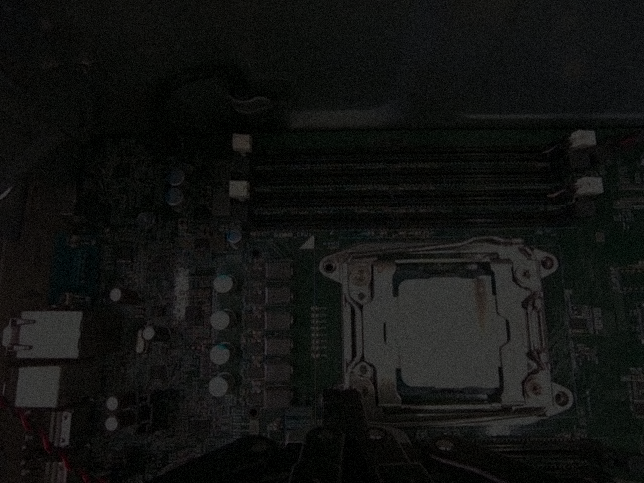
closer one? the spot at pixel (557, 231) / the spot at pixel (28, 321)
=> the spot at pixel (28, 321)
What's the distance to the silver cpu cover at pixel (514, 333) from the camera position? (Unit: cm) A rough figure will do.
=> about 16 cm
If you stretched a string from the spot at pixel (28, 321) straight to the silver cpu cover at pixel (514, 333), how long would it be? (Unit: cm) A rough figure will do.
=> about 18 cm
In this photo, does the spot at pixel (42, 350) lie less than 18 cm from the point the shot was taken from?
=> yes
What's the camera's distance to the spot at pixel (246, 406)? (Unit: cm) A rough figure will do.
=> about 16 cm
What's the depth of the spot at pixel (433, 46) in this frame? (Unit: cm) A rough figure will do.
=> about 13 cm
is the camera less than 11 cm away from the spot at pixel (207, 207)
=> no
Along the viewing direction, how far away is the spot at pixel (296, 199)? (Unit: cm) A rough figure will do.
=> about 17 cm
